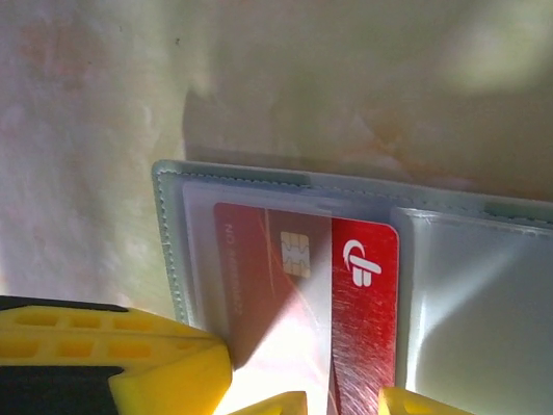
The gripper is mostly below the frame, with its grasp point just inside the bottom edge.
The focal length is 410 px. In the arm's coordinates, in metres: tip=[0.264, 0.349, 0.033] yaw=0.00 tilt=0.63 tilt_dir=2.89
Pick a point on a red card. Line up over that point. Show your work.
Red card: at (364, 302)
Where the gripper would land: (366, 386)
Error right in the image ~ 0.000 m
Error up in the image ~ 0.023 m
Image right, in the arm's axes = (cos(yaw), sin(yaw)) = (cos(0.00), sin(0.00)) = (1.000, 0.000)
Image up, in the arm's axes = (-sin(yaw), cos(yaw)) = (0.000, 1.000)
Move = error right * image right + error up * image up = 0.000 * (1.000, 0.000) + 0.023 * (0.000, 1.000) = (0.000, 0.023) m
Target = tip + move = (0.264, 0.349) + (0.000, 0.023) = (0.264, 0.372) m
Length of the move = sqrt(0.000**2 + 0.023**2) = 0.023 m
Lined up already (within 0.02 m)? 0.023 >= 0.02, so no
